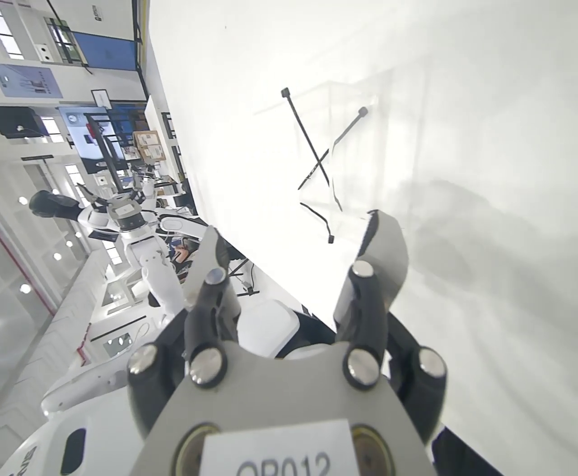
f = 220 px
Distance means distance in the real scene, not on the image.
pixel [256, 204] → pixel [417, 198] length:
24 cm.
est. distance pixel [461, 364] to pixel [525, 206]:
11 cm.
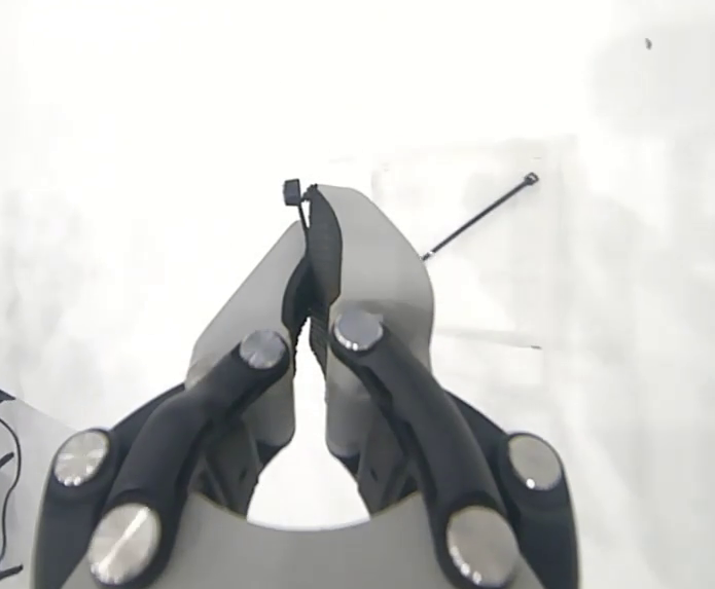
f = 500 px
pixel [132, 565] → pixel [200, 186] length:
28 cm.
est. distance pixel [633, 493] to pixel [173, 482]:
21 cm.
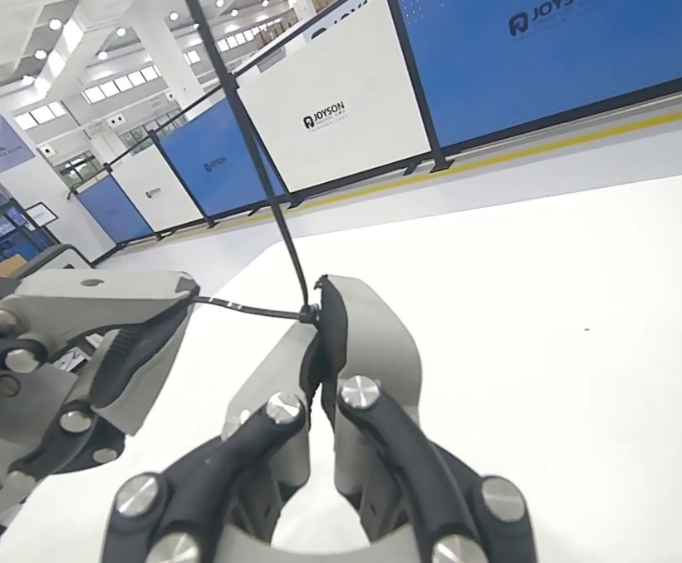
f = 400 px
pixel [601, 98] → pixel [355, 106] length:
125 cm.
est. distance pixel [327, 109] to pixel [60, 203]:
368 cm.
